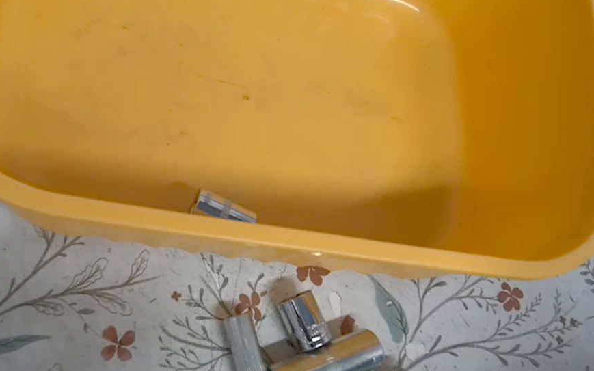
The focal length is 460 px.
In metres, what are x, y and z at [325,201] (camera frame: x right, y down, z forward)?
(0.010, 0.008, 0.218)

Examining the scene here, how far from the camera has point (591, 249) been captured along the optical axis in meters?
0.181

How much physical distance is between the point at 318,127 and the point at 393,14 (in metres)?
0.075

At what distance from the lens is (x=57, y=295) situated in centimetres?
16.0

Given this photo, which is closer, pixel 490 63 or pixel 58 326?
pixel 58 326

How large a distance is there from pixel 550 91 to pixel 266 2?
128 millimetres

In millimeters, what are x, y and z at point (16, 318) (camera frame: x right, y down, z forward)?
(-105, 46, 151)

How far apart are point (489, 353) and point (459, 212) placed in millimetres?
64

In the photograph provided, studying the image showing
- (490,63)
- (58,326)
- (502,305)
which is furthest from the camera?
(490,63)

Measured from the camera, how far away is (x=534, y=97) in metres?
0.241

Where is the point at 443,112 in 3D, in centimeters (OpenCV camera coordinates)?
(6.8, -3.1, 26.2)

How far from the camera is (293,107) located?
0.741 ft

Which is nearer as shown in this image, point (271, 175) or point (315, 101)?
point (271, 175)

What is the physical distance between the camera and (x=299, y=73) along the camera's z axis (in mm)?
233

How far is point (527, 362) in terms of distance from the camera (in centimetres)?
24.0

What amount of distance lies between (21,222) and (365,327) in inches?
6.00

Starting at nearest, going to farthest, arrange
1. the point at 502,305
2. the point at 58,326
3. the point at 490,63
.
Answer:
the point at 58,326 → the point at 502,305 → the point at 490,63

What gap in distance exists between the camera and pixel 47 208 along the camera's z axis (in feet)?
0.373

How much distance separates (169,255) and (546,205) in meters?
0.156

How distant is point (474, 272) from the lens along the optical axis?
0.157 metres

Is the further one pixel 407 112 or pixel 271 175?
pixel 407 112

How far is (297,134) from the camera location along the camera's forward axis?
0.729ft

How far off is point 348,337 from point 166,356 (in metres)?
0.076
